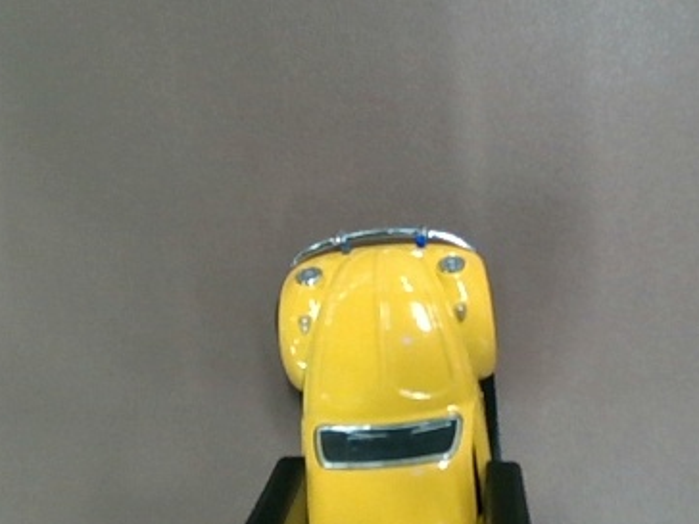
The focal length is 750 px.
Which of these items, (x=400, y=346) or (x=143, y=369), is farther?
(x=143, y=369)

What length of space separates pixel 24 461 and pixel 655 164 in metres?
0.171

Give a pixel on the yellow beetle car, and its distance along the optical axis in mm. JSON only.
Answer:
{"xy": [390, 442], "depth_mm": 147}

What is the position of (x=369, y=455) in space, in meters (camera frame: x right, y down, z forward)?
(0.004, 0.038, 0.148)

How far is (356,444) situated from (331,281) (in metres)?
0.034

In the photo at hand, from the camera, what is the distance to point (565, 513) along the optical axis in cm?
17.9

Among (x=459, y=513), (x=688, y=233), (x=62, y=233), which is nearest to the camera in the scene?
(x=459, y=513)

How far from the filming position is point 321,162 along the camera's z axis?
0.588 feet

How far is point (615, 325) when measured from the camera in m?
0.173

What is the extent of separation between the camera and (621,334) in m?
0.173

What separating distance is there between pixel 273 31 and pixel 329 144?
30 millimetres

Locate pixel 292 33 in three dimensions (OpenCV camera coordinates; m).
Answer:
(-0.013, -0.054, 0.177)

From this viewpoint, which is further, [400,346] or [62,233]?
[62,233]

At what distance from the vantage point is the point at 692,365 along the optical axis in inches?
6.72

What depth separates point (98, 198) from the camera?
188 mm

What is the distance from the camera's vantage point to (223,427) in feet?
0.621

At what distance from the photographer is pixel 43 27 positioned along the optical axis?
186 mm

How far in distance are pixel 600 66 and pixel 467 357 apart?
76mm
